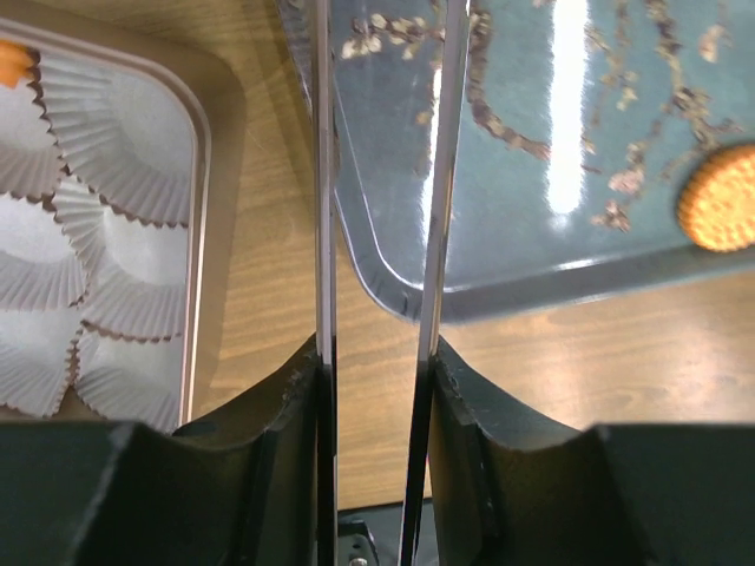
To tap the orange cookie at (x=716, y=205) on the edge farthest from the gripper, which edge should the gripper aim for, left or right as seen by the camera?
A: right B: left
A: right
Is the left half of the image free of the orange cookie?
A: yes B: no
A: yes
